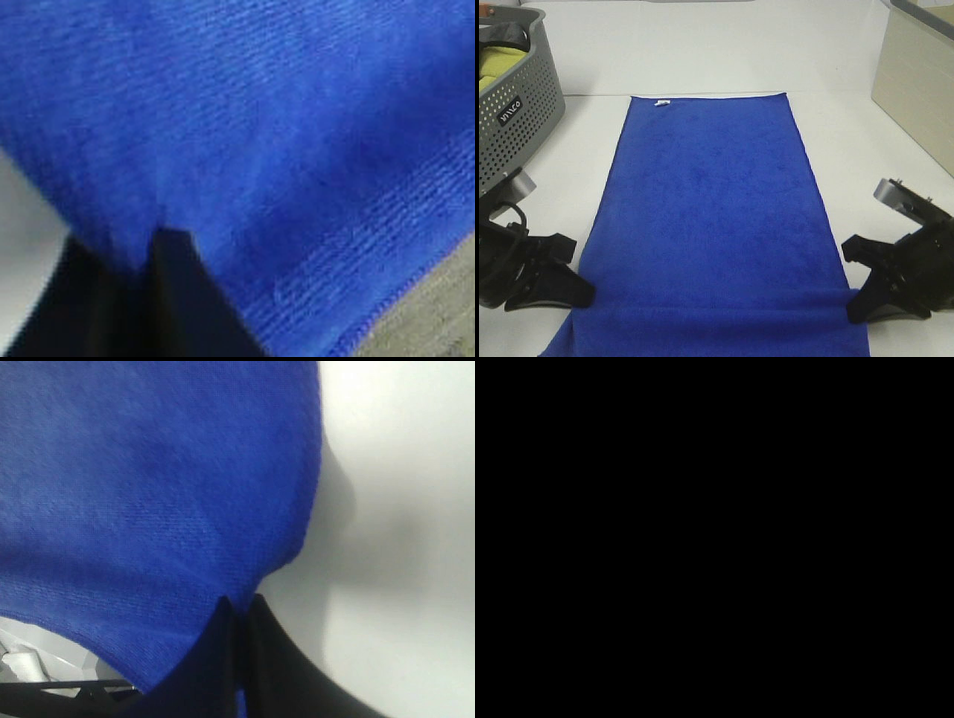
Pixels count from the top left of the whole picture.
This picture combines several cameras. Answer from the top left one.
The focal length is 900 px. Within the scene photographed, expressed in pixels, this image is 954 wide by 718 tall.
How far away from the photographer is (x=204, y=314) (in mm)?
96

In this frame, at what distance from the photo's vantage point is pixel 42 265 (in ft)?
0.63

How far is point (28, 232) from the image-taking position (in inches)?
7.33

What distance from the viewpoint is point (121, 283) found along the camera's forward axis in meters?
0.10

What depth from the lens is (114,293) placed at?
102mm
